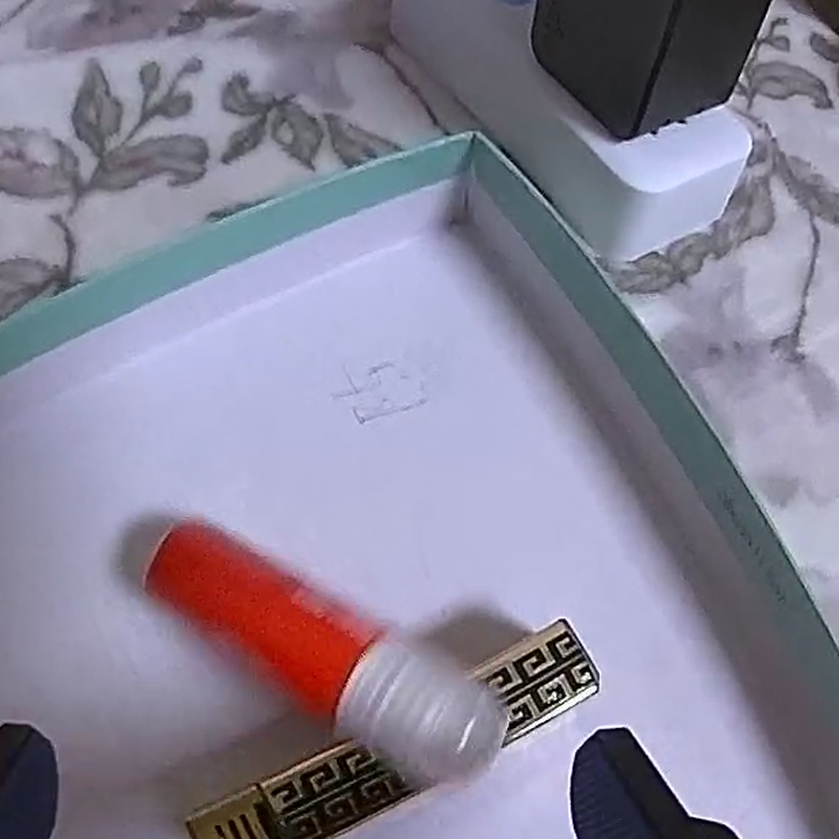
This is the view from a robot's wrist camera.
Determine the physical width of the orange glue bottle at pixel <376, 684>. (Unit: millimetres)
20 mm
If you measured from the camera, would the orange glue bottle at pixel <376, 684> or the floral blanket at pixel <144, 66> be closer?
the orange glue bottle
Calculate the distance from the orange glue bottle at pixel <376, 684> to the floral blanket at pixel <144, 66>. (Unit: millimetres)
206 mm
